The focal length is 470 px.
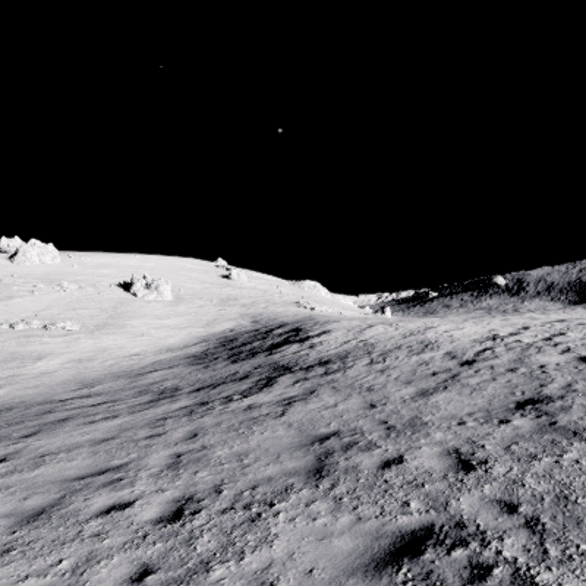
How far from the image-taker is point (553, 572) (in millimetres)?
4117

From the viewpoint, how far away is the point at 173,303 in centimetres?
5678

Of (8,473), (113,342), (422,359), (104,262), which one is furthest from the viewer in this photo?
(104,262)

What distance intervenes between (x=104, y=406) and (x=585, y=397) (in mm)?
13303

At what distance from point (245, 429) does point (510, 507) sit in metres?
5.93

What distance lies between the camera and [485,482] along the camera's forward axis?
20.0 feet

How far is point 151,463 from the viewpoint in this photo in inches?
332

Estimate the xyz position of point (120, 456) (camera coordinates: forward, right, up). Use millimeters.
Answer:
(9052, -3467, -3309)

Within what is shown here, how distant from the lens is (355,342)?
75.6ft

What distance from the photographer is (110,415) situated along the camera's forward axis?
13.4 metres

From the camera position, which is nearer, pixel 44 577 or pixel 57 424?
pixel 44 577

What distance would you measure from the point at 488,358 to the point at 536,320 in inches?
479

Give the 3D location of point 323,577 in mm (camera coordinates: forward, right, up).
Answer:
(4329, 274, -2718)

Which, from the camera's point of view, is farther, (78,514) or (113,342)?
(113,342)

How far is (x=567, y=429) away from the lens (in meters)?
7.74

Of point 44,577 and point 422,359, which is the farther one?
point 422,359

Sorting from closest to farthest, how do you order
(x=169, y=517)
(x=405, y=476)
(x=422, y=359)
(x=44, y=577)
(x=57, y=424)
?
(x=44, y=577), (x=169, y=517), (x=405, y=476), (x=57, y=424), (x=422, y=359)

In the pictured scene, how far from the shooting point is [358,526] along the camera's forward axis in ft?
17.2

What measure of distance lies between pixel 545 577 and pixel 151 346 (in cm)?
3603

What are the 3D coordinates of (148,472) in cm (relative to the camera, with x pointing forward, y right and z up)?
(794, -255, -318)

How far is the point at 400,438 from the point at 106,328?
39092mm

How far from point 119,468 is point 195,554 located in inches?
156

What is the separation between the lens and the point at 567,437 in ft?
24.3
